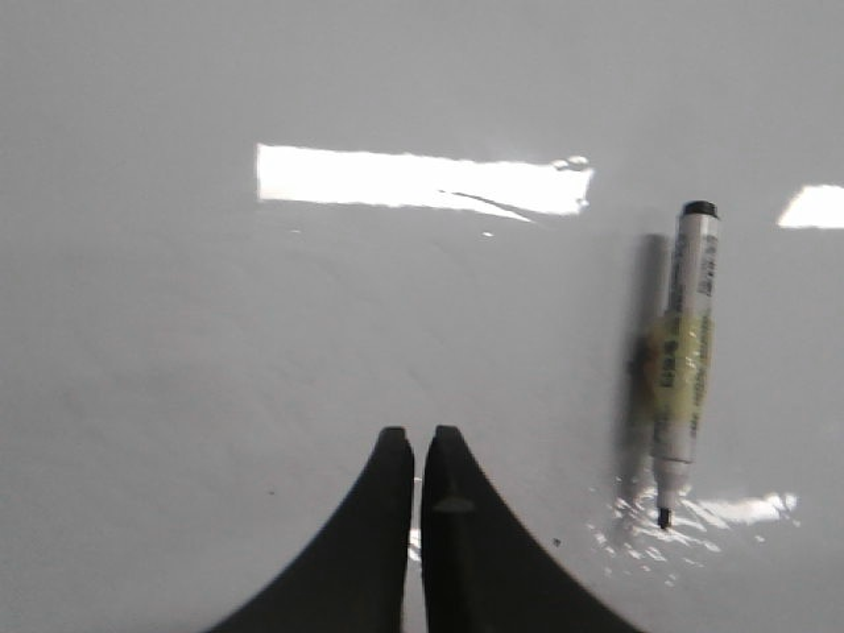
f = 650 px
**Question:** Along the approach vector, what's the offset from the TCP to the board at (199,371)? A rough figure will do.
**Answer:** About 9 cm along the axis.

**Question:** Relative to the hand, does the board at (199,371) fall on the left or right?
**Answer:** Left, that's it.

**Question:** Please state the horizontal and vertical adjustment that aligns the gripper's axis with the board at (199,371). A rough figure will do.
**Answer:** Shift 7 cm to the left and 3 cm down.

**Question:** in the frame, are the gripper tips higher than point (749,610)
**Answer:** Yes.

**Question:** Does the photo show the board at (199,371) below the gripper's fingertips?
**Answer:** No.

